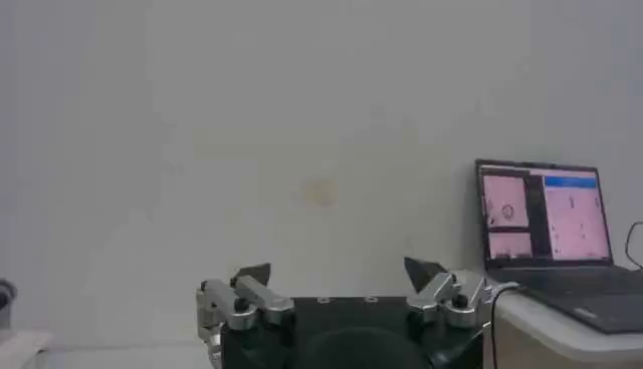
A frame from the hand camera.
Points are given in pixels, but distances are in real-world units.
distance from the spot at [307, 16] to the spot at [81, 74] is roughly 456mm
The z-distance from the camera to the spot at [49, 210] is 614mm.
Relative to the camera, the spot at [81, 74] sits at a depth of 610mm.
